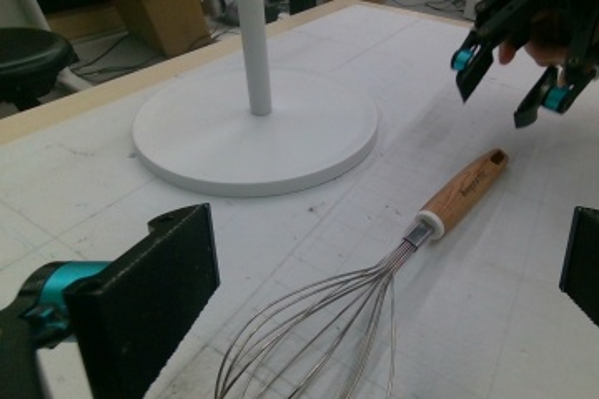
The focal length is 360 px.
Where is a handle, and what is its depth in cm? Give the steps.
Location: (460, 195)
Edge pixels: (452, 179), (475, 202)
Size in the image = √((475 − 452)² + (202 − 179)²) = 33 px
True size ≈ 2.1 cm
Distance = focal length × true size / size in the image = 360 × 2.1 / 33 = 22.9 cm
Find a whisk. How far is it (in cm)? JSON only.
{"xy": [278, 358], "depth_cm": 16.5}
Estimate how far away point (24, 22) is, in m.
1.42
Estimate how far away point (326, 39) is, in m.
0.51
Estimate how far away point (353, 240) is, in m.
0.23
